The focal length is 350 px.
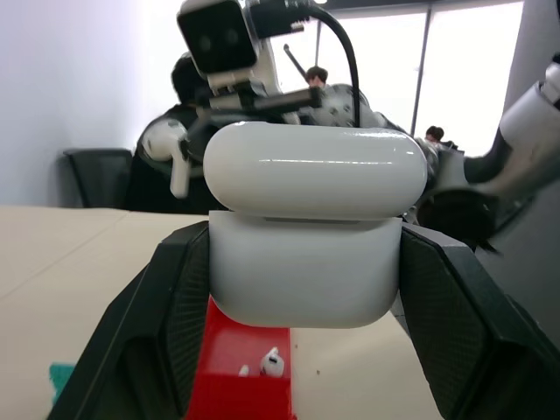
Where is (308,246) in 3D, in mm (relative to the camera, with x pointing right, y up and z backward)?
(7, -9, -86)

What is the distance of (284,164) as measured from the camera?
7.9 centimetres

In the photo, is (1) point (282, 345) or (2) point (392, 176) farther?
(1) point (282, 345)

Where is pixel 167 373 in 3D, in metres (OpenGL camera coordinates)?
(-0.020, -0.030, -0.063)

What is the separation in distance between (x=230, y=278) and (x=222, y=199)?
21 mm

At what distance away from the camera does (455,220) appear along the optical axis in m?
0.319

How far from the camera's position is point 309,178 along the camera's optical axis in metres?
0.079

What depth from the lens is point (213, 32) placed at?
190mm

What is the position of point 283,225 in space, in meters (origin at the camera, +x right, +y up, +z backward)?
(0.001, -0.004, -0.087)

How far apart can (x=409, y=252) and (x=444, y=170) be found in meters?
0.275

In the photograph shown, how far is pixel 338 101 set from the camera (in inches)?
10.59

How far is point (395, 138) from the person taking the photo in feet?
0.272

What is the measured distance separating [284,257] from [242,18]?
6.06 inches

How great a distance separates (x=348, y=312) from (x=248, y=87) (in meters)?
0.163

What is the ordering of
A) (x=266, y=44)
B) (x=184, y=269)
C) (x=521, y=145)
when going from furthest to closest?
(x=521, y=145) > (x=266, y=44) > (x=184, y=269)

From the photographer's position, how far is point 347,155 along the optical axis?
0.261ft

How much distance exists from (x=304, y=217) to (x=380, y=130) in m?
0.029

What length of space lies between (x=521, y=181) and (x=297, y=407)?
262 mm

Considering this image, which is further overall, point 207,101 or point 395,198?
point 207,101

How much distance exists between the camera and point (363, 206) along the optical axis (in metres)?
0.081

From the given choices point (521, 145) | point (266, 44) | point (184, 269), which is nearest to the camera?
point (184, 269)

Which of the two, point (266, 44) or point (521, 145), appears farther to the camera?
point (521, 145)

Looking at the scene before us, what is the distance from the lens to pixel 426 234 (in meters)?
0.086
